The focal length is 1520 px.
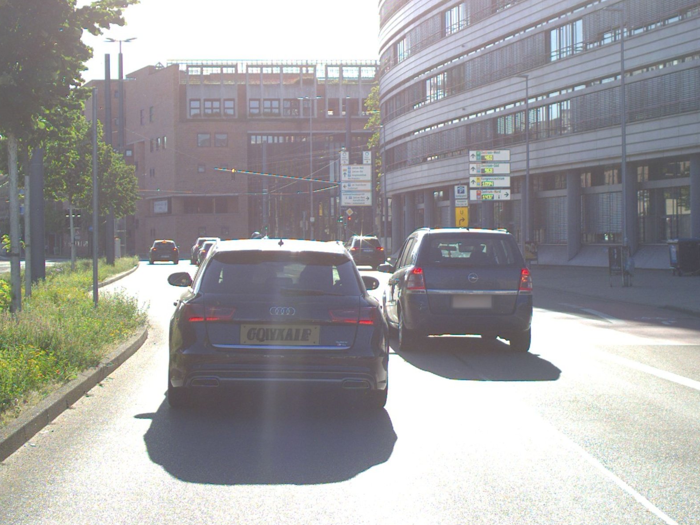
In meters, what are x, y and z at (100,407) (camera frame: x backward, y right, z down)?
(-13.52, -2.22, 1.28)

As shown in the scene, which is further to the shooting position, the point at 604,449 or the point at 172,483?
the point at 604,449

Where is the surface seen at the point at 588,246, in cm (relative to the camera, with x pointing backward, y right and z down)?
(-6590, 1037, -71)

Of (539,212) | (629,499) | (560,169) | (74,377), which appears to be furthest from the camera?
(539,212)

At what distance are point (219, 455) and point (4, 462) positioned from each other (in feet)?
5.58

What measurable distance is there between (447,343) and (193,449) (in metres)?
9.25

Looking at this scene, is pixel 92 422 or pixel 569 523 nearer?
pixel 569 523

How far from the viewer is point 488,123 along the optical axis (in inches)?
3057

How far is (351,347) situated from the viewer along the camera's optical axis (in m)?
11.6

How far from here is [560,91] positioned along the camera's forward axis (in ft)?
221

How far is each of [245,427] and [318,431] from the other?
62cm

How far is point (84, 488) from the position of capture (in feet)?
30.5

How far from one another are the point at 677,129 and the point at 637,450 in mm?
45861

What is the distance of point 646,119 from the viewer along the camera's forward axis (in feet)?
192

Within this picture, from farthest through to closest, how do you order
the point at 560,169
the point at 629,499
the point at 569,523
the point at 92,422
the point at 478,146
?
the point at 478,146, the point at 560,169, the point at 92,422, the point at 629,499, the point at 569,523

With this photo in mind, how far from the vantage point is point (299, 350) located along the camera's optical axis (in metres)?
11.6

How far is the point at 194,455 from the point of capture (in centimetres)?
1074

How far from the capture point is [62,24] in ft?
58.6

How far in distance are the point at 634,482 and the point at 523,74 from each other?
63781 mm

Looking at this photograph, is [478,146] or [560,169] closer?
[560,169]

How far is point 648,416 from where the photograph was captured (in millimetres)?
13259

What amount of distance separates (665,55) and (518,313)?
39525mm

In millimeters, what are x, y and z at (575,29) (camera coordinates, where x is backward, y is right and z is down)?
(-65803, 9792, -10035)
